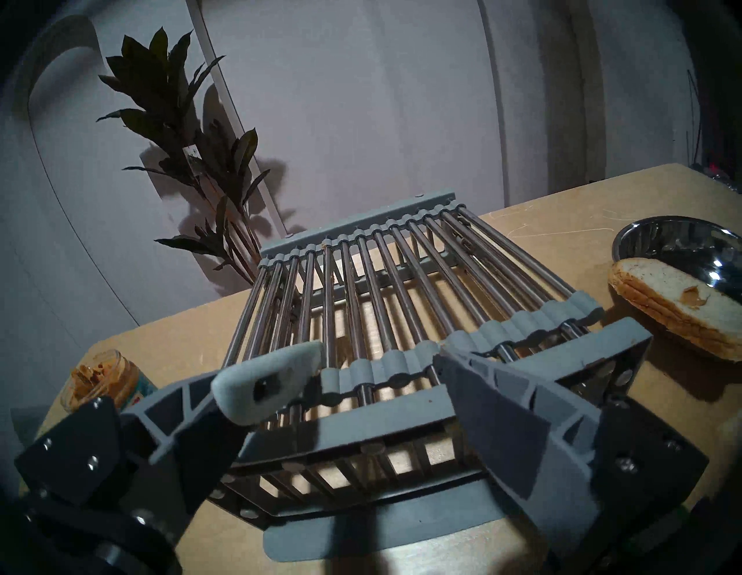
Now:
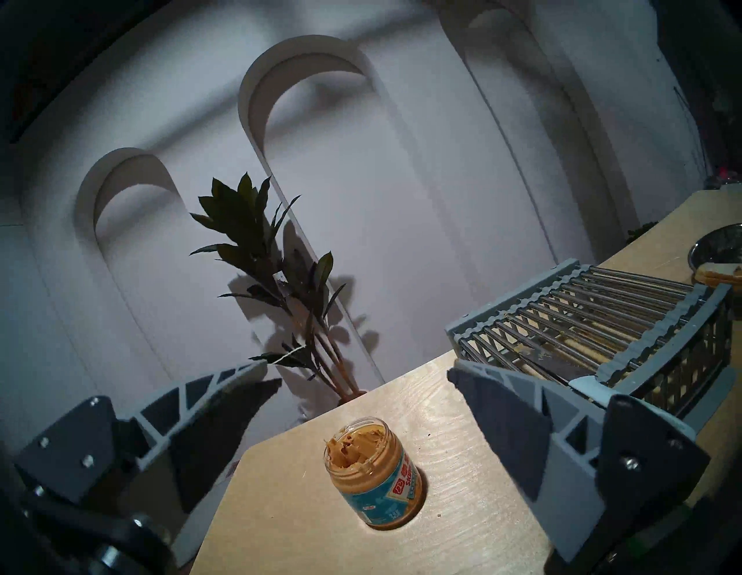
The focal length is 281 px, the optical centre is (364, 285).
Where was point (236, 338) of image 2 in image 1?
[148, 217]
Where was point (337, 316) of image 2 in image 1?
[259, 204]
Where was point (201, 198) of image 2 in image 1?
[110, 59]
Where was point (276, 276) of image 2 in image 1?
[187, 150]
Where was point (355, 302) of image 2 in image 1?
[286, 192]
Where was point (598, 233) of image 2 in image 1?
[560, 173]
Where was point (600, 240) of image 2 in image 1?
[560, 180]
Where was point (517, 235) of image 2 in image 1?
[473, 152]
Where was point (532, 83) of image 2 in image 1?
out of view
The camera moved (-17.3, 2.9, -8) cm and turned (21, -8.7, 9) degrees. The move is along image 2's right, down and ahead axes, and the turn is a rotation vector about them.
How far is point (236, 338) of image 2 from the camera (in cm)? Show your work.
Same point in image 1: (148, 217)
Lens distortion: too large to triangulate
Depth by eye ~ 175.8 cm
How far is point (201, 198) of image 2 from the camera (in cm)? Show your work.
Same point in image 1: (110, 59)
Lens distortion: too large to triangulate
Depth by eye ~ 113.1 cm
